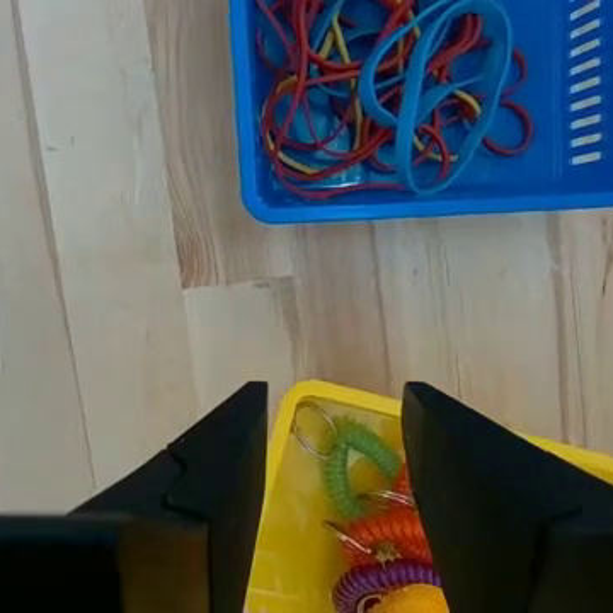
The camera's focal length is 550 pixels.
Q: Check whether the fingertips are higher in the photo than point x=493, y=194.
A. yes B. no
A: B.
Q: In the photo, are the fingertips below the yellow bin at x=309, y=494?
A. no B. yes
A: A.
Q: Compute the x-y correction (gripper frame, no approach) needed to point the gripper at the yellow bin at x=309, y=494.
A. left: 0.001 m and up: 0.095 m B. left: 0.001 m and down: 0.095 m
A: B.
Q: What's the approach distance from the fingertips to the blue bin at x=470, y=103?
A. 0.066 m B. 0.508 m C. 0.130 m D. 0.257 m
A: C.
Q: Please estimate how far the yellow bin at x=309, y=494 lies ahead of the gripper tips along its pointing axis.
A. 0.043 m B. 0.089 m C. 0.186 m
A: B.
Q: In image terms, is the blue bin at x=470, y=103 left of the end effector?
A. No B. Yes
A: A.
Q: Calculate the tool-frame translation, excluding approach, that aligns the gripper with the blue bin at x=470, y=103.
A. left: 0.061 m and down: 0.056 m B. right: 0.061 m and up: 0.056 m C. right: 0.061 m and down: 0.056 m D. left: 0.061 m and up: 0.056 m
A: B.
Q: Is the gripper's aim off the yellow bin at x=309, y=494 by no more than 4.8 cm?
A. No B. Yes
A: A.
